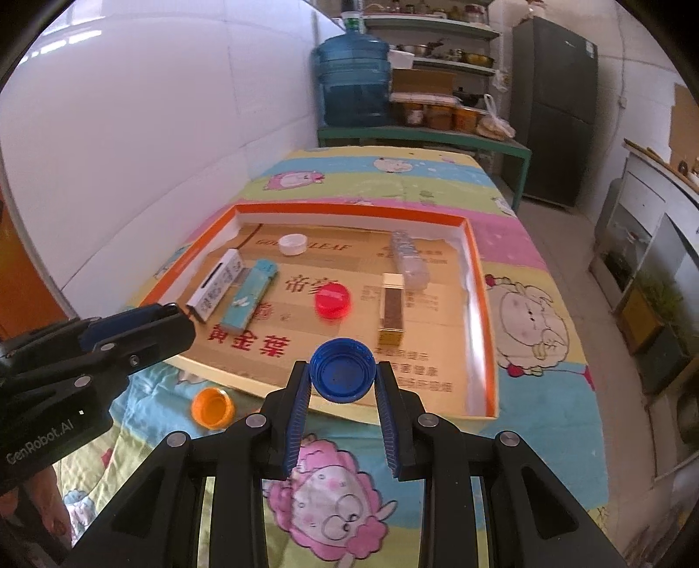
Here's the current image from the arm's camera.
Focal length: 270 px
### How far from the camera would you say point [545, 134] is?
120 centimeters

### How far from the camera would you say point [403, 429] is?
8 centimeters

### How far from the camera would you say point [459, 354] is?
19 centimeters

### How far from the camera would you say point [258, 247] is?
30 centimeters

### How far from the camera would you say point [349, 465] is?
14 centimeters

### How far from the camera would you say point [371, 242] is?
30 centimeters

